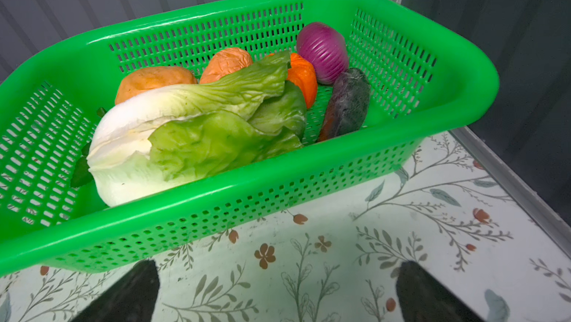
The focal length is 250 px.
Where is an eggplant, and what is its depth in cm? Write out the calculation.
Location: (350, 105)
Opposite edges: (328, 102), (367, 114)
Apparent span = √((367 - 328)² + (114 - 102)²) = 41 px
Physical span ≈ 3.8 cm
Distance = focal length × physical span / apparent span = 250 × 3.8 / 41 = 23.2 cm
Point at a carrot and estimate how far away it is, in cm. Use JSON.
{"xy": [324, 128], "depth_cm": 23.3}
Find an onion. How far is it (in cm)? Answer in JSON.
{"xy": [323, 52], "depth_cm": 28.2}
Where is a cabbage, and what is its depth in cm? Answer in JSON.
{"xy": [183, 132], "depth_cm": 13.8}
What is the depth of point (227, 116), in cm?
13.7
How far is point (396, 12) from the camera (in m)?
0.240
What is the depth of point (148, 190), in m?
0.173
